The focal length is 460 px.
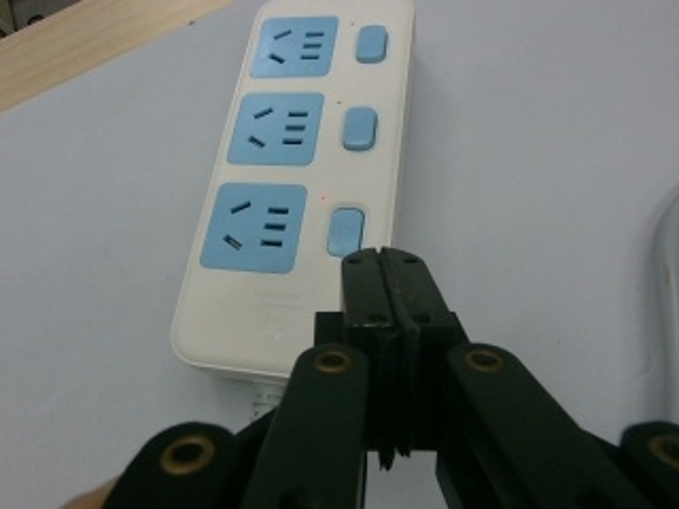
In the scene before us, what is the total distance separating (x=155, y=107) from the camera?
0.766 ft

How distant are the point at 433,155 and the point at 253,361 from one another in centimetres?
11.4

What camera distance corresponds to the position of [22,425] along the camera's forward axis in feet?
0.59

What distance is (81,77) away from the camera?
0.824 feet

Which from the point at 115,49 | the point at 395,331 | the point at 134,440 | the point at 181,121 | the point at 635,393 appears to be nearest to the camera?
the point at 395,331

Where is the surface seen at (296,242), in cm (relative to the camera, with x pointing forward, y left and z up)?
(15.7, 1.5, 0.4)

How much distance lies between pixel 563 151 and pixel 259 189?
124 mm

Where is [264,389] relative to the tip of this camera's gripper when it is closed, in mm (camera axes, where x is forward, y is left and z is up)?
(36, 35, -36)

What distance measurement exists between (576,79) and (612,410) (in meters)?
0.14

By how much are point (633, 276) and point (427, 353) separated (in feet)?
0.41

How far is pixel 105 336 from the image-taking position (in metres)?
0.19

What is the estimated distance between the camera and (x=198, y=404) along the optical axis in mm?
172

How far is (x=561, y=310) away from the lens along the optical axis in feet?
0.54

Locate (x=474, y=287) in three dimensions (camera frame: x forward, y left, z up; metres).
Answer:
(0.172, -0.050, -0.012)

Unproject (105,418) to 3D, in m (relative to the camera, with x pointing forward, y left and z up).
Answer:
(0.175, 0.089, -0.063)

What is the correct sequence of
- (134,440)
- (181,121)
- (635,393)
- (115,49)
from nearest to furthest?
(635,393) < (134,440) < (181,121) < (115,49)

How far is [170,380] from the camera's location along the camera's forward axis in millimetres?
177

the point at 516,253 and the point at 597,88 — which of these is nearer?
the point at 516,253

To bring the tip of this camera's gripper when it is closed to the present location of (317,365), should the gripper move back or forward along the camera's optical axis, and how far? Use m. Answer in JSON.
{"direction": "back", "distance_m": 0.042}

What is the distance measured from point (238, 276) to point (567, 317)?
0.12m

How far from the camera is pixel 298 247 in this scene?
0.512ft

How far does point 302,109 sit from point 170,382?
11.7 cm

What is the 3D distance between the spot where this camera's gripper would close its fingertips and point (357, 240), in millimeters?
43

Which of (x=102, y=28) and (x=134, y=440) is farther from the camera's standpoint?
(x=102, y=28)

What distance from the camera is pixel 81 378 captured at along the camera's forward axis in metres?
0.18

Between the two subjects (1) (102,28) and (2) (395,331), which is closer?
(2) (395,331)

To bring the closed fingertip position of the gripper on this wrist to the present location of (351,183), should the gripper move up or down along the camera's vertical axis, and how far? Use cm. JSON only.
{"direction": "up", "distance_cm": 3.3}
